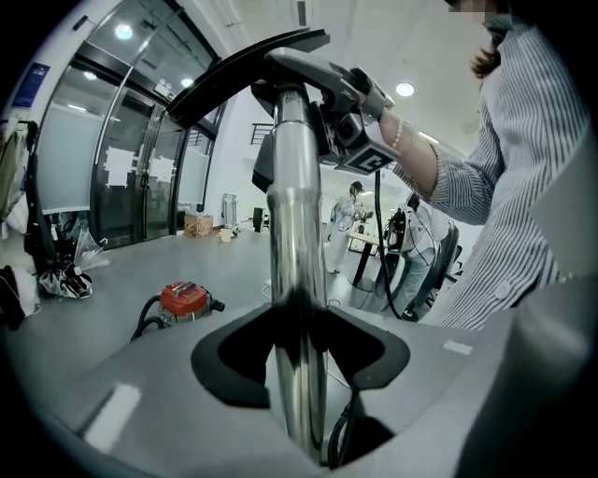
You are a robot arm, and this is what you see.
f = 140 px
camera proximity the point at (353, 133) vs the point at (213, 181): The point at (353, 133)
est. distance the point at (197, 256) to the point at (262, 298): 1.40 m
depth of the point at (232, 116): 3.04 m
the point at (193, 143) camera range: 2.60 m
the point at (213, 224) camera depth: 3.62 m
more distant: the point at (262, 298) or the point at (197, 256): The point at (197, 256)
the point at (353, 133)–the point at (193, 143) distance: 4.19 m
